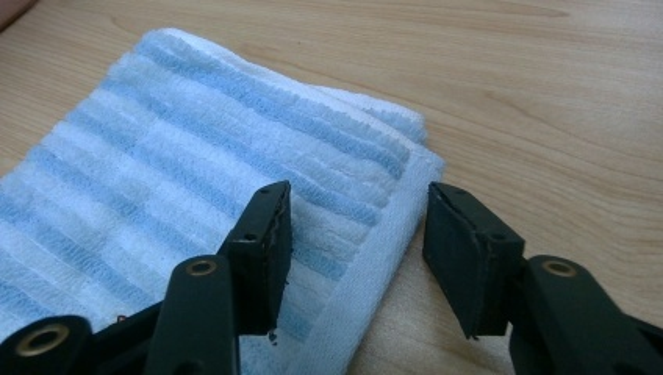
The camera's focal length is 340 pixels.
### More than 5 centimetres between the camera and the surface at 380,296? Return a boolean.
True

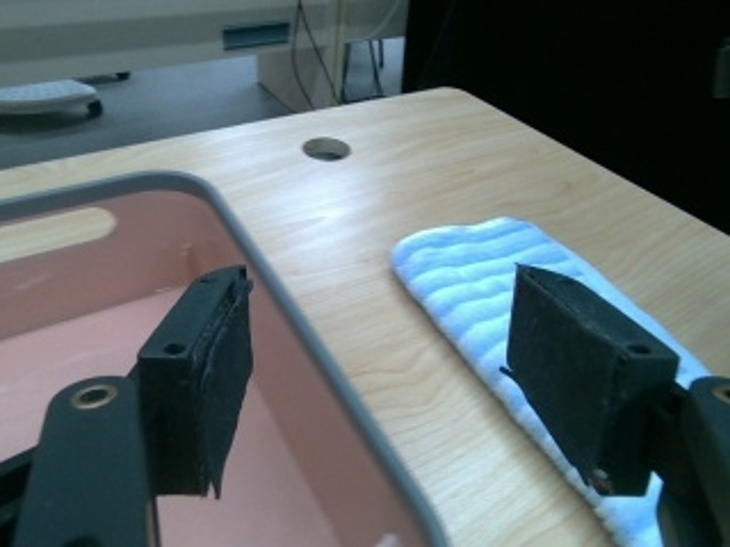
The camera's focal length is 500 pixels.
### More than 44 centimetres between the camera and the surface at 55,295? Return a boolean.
False

